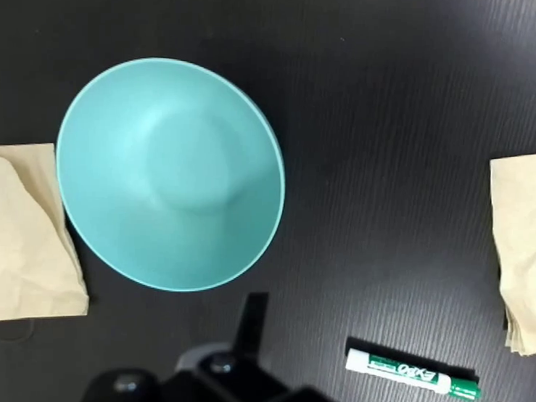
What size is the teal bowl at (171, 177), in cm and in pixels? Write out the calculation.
Actual span: about 17.2 cm
Edges: (170, 59), (170, 290)
Apparent span = 290 - 59 = 231 px
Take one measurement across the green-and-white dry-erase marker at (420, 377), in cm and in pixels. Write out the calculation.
Actual span: about 12.4 cm
Edges: (346, 358), (480, 393)
Apparent span = sqrt((480 - 346)^2 + (393 - 358)^2) = 138 px
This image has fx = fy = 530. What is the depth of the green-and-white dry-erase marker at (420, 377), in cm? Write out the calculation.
Distance = focal length * actual span / apparent span = 530 * 12.4 / 138 = 47.6 cm
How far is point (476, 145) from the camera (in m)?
0.411
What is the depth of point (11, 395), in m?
0.573
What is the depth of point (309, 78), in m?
0.414
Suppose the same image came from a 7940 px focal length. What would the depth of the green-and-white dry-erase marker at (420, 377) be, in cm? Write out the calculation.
Distance = focal length * actual span / apparent span = 7940 * 12.4 / 138 = 713.4 cm
